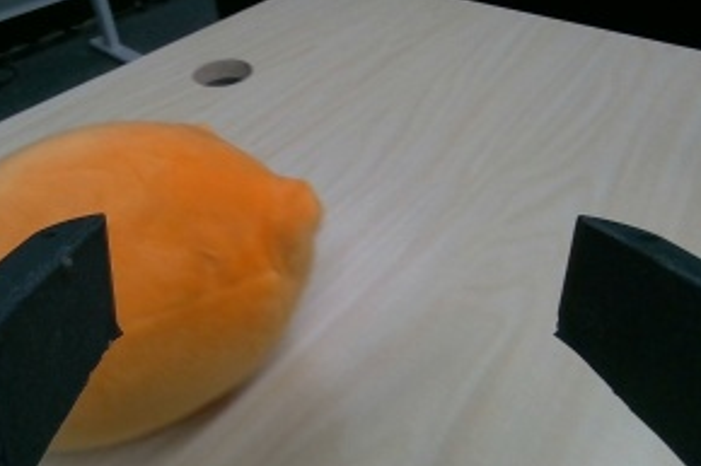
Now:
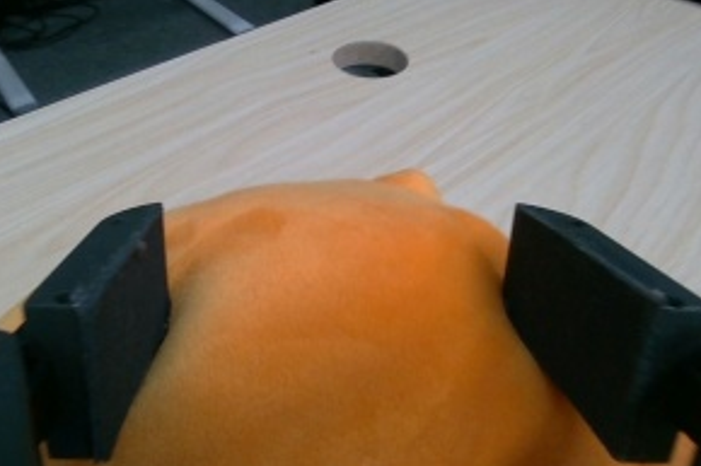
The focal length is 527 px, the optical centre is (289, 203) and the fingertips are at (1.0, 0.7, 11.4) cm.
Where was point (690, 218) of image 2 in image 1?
[443, 149]
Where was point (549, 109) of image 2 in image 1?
[355, 91]
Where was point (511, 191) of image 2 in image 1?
[317, 151]
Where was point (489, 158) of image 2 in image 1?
[304, 131]
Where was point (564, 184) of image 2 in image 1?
[357, 140]
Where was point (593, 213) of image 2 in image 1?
[374, 156]
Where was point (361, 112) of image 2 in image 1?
[210, 113]
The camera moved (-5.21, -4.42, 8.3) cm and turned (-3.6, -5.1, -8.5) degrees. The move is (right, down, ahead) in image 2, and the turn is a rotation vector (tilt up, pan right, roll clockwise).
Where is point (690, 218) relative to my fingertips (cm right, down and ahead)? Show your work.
Match in image 1: (443, 149)
Lens distortion: small
Corrected for the turn = (443, 149) rotated by (3.6, 5.1, 8.5) degrees = (506, 141)
Parallax in x = 506 - 690 = -184 px
Pixels from centre = 506 - 289 = 217 px
Depth = (focal length · move right - pixels from centre · move ahead) / parallax = (527 · (-5.21) - 217 · 8.3) / (-184) = (-2745.67 - 1801.1) / (-184) = -4546.77 / (-184) = 24.7 cm
Right of the camera ≈ 19.0 cm
Down from the camera ≈ 0.7 cm
From the fingertips = (right, down, depth) - fingertips = (19.0, 0.7, 24.7) - (1.0, 0.7, 11.4) = (18.0, 0.0, 13.3) cm
Between the fingers? no
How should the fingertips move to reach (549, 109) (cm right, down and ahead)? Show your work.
Match in image 1: (355, 91)
Lens distortion: small
Corrected for the turn = (355, 91) rotated by (3.6, 5.1, 8.5) degrees = (424, 69)
Parallax in x = 424 - 549 = -125 px
Pixels from centre = 424 - 289 = 135 px
Depth = (focal length · move right - pixels from centre · move ahead) / parallax = (527 · (-5.21) - 135 · 8.3) / (-125) = (-2745.67 - 1120.5) / (-125) = -3866.17 / (-125) = 30.9 cm
Right of the camera = (x - centre x) · depth / focal length = (549 - 289) · 30.9 / 527 = 15.2 cm
Down from the camera = (y - centre y) · depth / focal length = (109 - 203) · 30.9 / 527 = -5.5 cm
From the fingertips = (right, down, depth) - fingertips = (15.2, -5.5, 30.9) - (1.0, 0.7, 11.4) = (14.2, -6.2, 19.5) cm
Between the fingers? no
